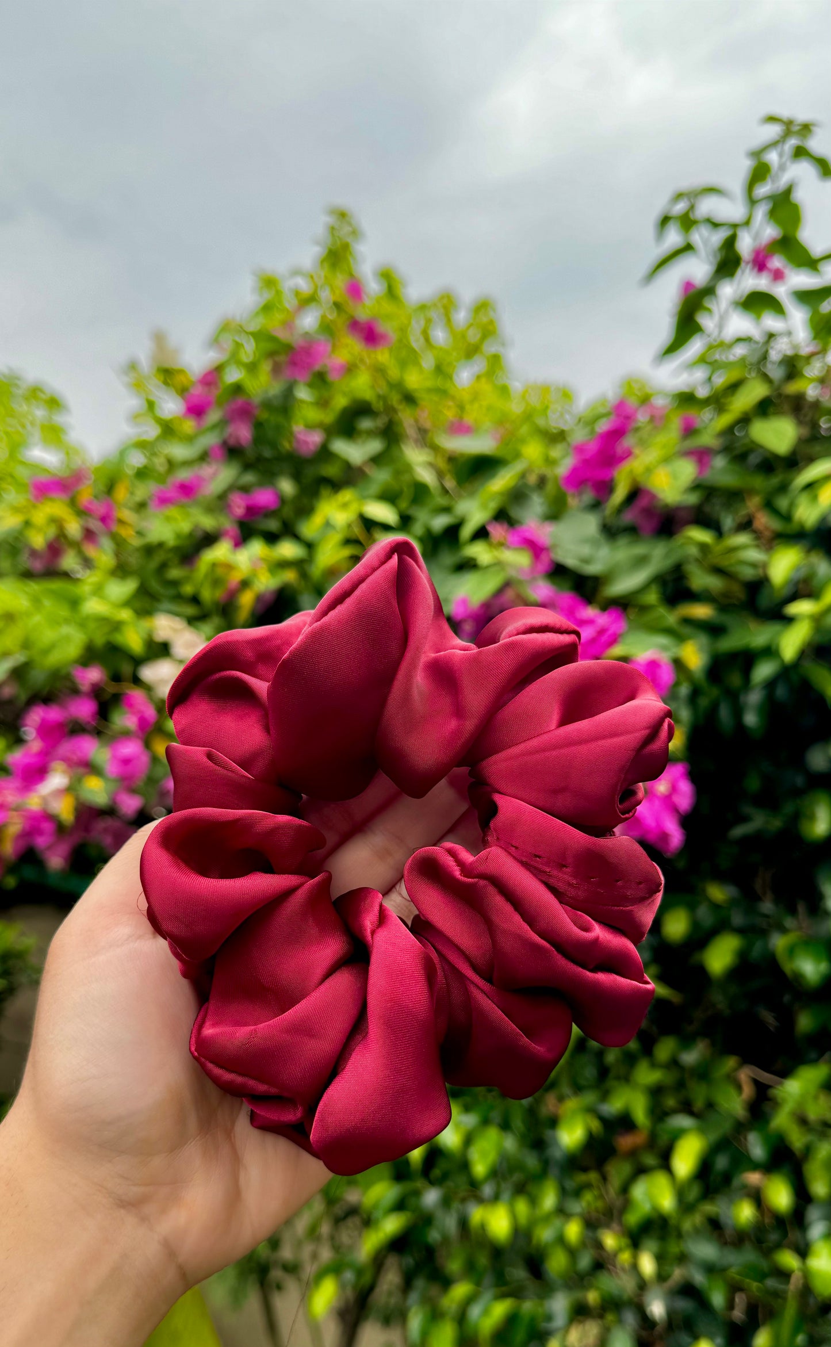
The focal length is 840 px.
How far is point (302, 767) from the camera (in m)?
0.17
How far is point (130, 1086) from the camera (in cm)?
18.4
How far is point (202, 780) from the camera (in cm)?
16.7
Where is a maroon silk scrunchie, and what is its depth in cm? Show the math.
Pixel: (475, 922)
Edges: (336, 1170), (411, 544)
Span in the image = √((411 - 336)² + (1170 - 544)²) = 630 px
Physical span ≈ 12.3 cm
Depth = focal length × physical span / span in the image = 840 × 12.3 / 630 = 16.4 cm
